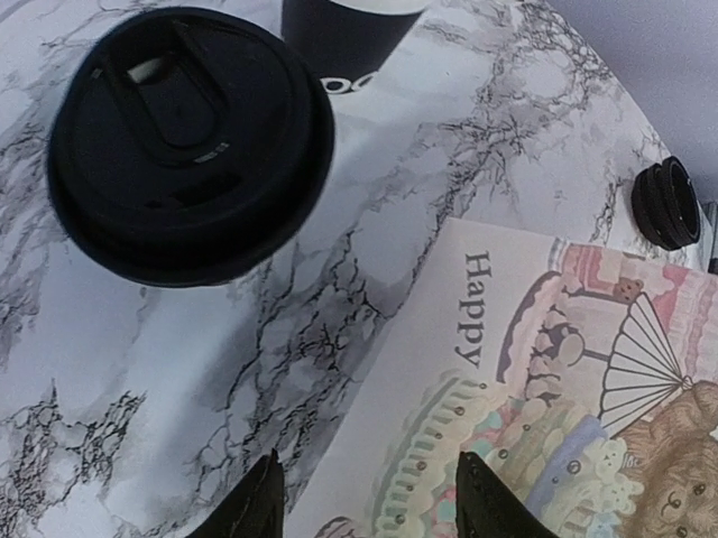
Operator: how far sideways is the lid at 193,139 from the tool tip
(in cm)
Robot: 4.5 cm left
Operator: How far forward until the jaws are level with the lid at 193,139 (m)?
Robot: around 0.029 m
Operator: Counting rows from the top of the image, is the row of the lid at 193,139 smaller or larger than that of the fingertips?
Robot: smaller
